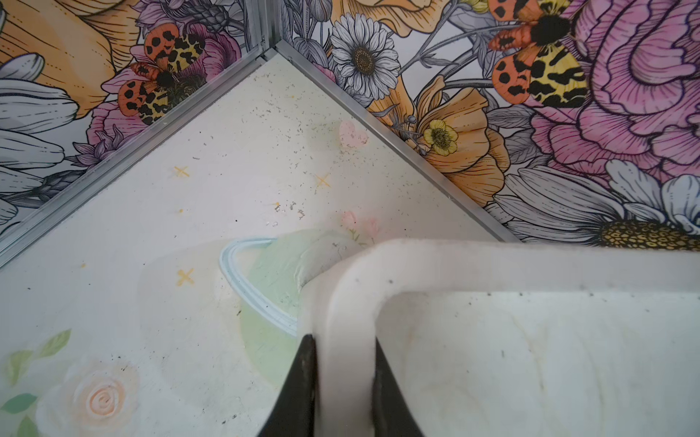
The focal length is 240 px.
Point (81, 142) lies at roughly 305 mm from the camera.
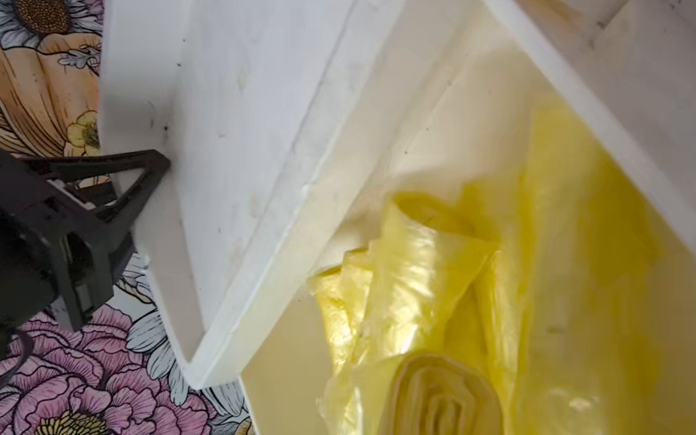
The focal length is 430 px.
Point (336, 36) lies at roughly 123 mm from the camera.
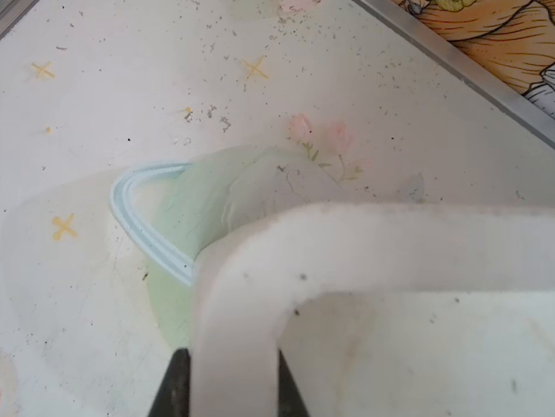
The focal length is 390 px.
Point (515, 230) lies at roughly 81 mm from the camera.
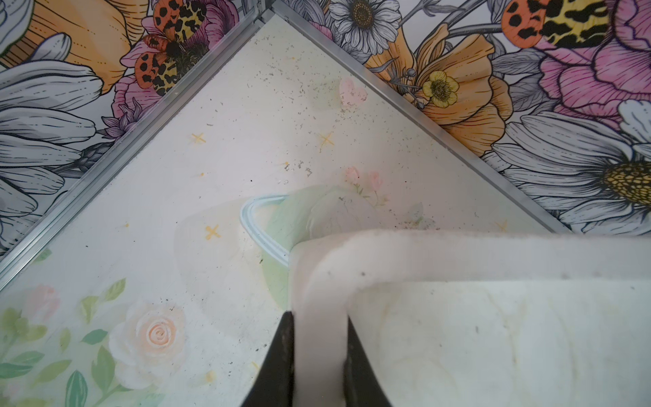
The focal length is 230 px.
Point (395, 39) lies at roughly 347 mm from the camera.
